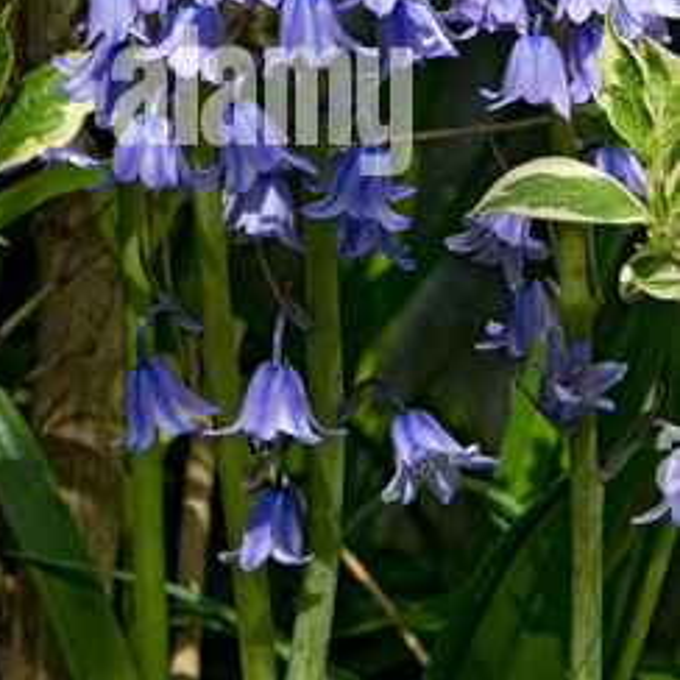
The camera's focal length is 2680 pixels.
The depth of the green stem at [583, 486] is 0.470 m.
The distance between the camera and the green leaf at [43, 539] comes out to 0.530 m.
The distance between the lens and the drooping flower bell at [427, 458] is 0.460 m.
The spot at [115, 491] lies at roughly 0.587 m from the camera.
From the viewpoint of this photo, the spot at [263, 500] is 0.462 m away.
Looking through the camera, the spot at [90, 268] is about 0.582 m away.
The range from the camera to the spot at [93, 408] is 0.581 m.
